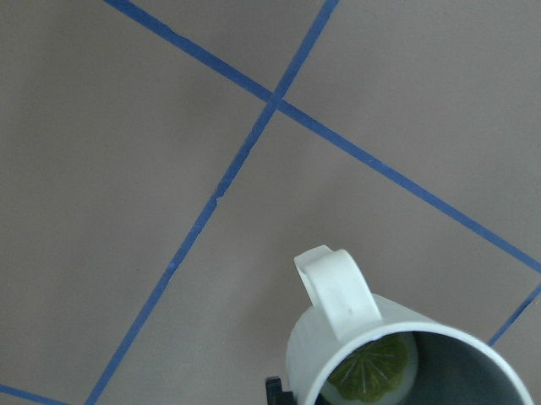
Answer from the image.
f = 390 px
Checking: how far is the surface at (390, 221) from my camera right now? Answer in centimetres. Close to 40.3 cm.
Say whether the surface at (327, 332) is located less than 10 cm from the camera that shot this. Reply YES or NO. NO
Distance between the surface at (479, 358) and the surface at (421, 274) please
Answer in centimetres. About 27.4 cm apart.
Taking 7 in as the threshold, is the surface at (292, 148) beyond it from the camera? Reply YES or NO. YES
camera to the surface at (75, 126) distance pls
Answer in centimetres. The surface at (75, 126) sits about 32.4 cm away.
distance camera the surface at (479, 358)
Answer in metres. 0.172 m from the camera.
